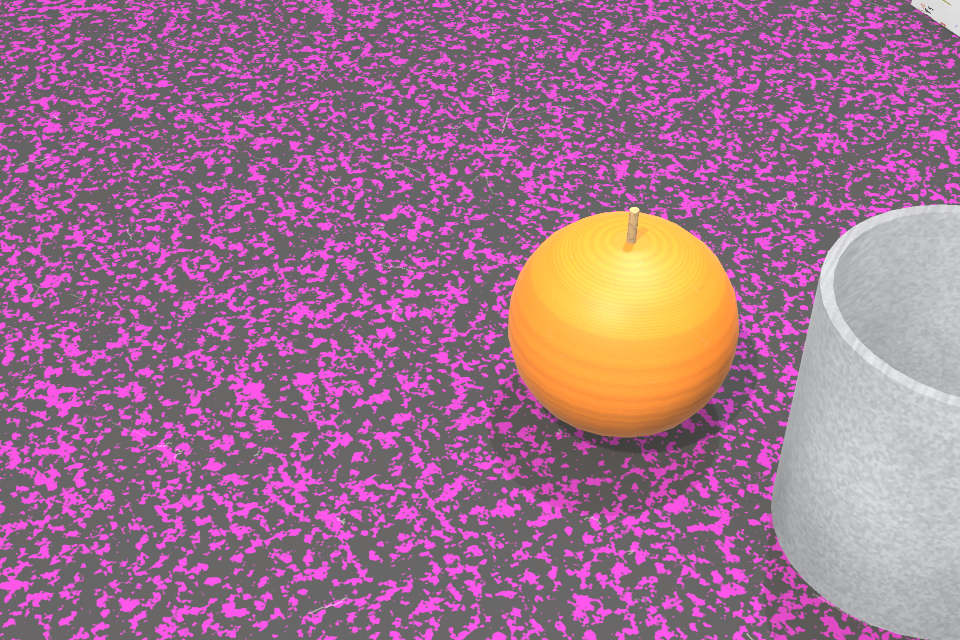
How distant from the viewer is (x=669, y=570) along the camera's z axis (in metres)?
0.366

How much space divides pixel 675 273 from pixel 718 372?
30 millimetres

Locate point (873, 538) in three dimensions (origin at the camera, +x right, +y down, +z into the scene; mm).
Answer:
(92, 51, 337)

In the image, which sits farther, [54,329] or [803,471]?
[54,329]

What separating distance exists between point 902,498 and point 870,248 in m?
0.065

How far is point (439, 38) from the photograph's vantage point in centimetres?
56.3

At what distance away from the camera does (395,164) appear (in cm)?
49.9

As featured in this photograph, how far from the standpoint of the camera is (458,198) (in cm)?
48.4

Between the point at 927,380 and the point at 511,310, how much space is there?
0.376ft

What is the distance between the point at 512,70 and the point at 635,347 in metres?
0.211

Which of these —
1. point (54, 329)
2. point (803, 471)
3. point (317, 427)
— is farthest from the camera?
point (54, 329)

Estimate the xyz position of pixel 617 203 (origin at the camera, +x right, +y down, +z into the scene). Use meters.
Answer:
(0.046, -0.039, 0.484)

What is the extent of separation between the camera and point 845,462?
1.090 feet

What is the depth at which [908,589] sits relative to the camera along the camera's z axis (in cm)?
34.1

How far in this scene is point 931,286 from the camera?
369 millimetres

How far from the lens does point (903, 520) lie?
0.329 metres

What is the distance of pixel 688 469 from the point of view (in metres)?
0.393

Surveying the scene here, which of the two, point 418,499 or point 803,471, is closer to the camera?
point 803,471

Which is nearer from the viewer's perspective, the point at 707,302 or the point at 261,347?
the point at 707,302

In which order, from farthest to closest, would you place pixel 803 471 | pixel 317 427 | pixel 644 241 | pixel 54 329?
1. pixel 54 329
2. pixel 317 427
3. pixel 644 241
4. pixel 803 471

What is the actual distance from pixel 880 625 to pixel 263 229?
0.231 metres

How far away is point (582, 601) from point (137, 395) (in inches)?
5.63

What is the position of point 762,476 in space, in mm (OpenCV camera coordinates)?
(77, 43, 391)
